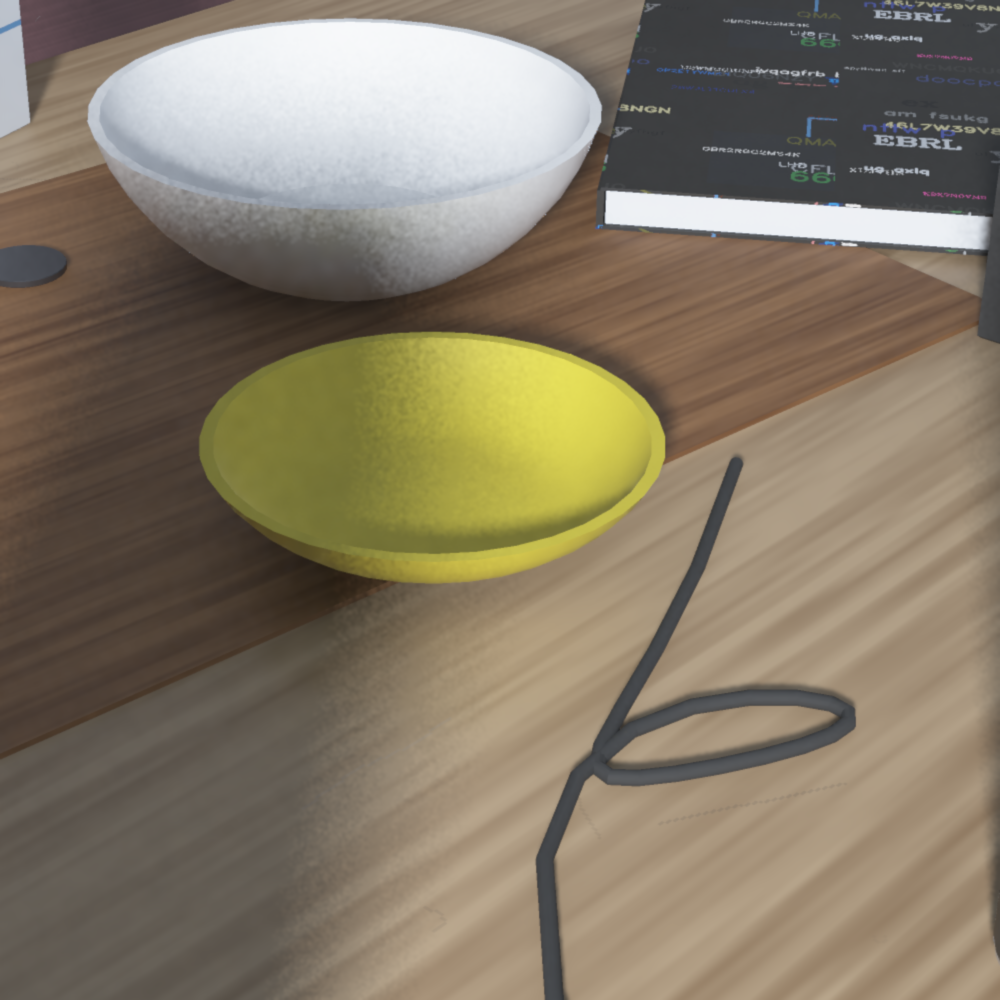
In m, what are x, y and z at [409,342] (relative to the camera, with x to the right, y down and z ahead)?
(-0.021, -0.037, 0.554)

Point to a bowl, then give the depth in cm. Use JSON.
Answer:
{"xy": [343, 148], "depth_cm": 67.5}

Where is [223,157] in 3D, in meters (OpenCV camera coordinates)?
(-0.077, -0.096, 0.661)

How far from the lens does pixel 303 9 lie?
81.5 cm

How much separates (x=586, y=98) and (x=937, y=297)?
10.7 cm

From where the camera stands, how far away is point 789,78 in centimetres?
72.5

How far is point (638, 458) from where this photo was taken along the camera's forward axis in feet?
1.693

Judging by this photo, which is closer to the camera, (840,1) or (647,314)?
(647,314)

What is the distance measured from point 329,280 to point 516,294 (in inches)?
2.26

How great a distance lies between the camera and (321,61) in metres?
0.677

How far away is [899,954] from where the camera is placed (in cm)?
40.5

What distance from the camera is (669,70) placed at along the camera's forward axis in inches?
28.73

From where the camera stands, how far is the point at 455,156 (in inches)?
26.27

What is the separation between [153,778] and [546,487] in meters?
0.126

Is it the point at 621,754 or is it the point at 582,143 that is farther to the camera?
the point at 582,143

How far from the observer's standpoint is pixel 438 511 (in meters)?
0.518

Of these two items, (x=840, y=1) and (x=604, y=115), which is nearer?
(x=604, y=115)

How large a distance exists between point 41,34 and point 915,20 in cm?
52.8
